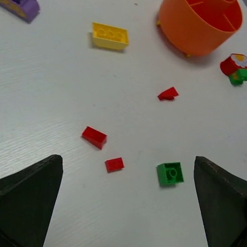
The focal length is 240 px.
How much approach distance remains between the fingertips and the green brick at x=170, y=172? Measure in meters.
0.108
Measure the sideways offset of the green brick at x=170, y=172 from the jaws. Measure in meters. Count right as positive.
+0.059
